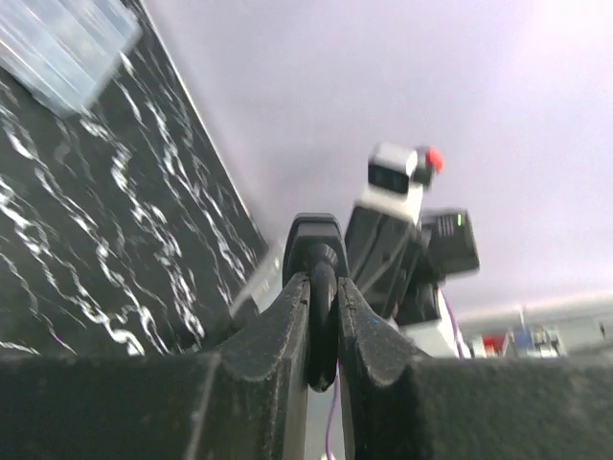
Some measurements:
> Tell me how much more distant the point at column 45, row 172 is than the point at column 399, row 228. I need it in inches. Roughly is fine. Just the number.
5
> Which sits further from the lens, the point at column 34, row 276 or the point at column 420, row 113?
point at column 420, row 113
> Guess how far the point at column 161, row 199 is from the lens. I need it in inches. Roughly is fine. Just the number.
25
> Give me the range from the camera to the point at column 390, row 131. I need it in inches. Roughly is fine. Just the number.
29
